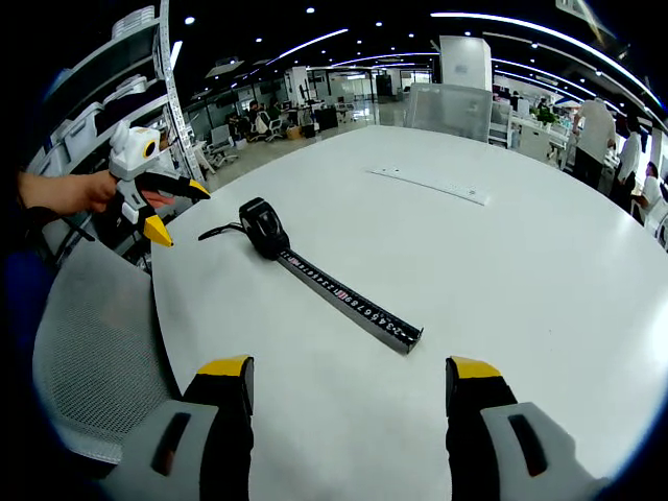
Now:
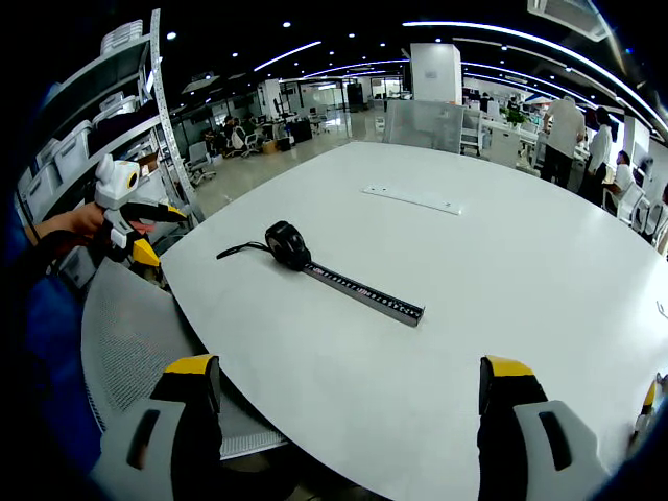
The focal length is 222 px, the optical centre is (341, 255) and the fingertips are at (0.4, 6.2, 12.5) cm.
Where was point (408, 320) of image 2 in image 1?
[397, 345]
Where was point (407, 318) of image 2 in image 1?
[396, 343]
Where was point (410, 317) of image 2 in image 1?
[401, 342]
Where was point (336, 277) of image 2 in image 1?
[313, 271]
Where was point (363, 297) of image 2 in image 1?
[341, 304]
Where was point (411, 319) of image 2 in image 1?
[402, 345]
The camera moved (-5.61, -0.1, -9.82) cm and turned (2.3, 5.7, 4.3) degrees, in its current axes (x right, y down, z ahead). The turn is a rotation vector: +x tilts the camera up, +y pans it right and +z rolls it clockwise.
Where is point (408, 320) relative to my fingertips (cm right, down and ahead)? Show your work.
Match in image 1: (397, 345)
Lens distortion: small
Without the rotation = (397, 345) rotated by (-2.3, -5.7, -4.3) degrees = (382, 350)
Shift in y = 350 - 320 = 30 px
Pixels from centre = 350 - 255 = 95 px
Depth = (focal length * move down - pixels from centre * move ahead) / shift = (222 * (-0.1) - 95 * (-9.82)) / 30 = (-22.2 - (-932.9)) / 30 = 910.7 / 30 = 30.4 cm
Right of the camera ~ 9.7 cm
Down from the camera ~ 9.5 cm
From the fingertips = (right, down, depth) - fingertips = (9.7, 9.5, 30.4) - (0.4, 6.2, 12.5) = (9.3, 3.3, 17.9) cm
Would closing now pinch that exact spot? no
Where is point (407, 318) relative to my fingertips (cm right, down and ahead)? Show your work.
Match in image 1: (396, 343)
Lens distortion: small
Without the rotation = (396, 343) rotated by (-2.3, -5.7, -4.3) degrees = (380, 348)
Shift in y = 348 - 318 = 30 px
Pixels from centre = 348 - 255 = 93 px
Depth = (focal length * move down - pixels from centre * move ahead) / shift = (222 * (-0.1) - 93 * (-9.82)) / 30 = (-22.2 - (-913.26)) / 30 = 891.06 / 30 = 29.7 cm
Right of the camera ~ 9.4 cm
Down from the camera ~ 9.0 cm
From the fingertips = (right, down, depth) - fingertips = (9.4, 9.0, 29.7) - (0.4, 6.2, 12.5) = (9.0, 2.8, 17.2) cm
Would closing now pinch that exact spot? no
